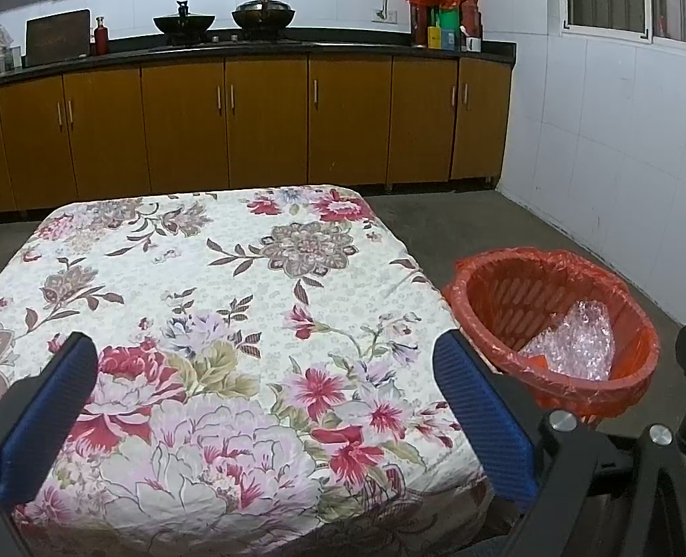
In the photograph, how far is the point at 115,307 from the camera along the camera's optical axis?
0.386 m

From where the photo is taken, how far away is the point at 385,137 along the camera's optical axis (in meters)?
1.924

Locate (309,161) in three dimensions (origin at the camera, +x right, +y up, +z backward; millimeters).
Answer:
(-154, 551, -1877)

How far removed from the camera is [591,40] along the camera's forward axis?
134.8cm

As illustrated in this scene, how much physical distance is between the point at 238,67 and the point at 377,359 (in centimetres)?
161.4

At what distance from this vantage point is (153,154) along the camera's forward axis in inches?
64.35

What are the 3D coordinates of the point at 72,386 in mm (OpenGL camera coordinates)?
(-68, -31, -87)

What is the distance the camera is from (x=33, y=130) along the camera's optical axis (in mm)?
1375

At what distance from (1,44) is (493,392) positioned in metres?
2.506

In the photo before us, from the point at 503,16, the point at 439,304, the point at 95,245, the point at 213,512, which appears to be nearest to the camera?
the point at 213,512

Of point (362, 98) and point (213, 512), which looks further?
point (362, 98)

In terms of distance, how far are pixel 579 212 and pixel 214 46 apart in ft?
6.014

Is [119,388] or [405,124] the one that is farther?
[405,124]

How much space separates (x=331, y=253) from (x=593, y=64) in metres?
1.692

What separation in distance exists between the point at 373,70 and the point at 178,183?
106.3cm

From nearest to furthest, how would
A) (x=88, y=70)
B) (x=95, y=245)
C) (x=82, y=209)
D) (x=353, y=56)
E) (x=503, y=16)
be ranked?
1. (x=95, y=245)
2. (x=82, y=209)
3. (x=88, y=70)
4. (x=353, y=56)
5. (x=503, y=16)

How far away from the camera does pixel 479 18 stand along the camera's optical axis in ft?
6.561

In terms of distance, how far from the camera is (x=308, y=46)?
1599 millimetres

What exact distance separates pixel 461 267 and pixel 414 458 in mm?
291

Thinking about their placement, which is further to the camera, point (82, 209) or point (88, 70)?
point (88, 70)

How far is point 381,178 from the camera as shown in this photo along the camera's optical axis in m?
2.035

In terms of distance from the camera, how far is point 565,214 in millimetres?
1792

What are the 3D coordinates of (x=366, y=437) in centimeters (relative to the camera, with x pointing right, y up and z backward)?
(2.1, -11.7, -28.6)
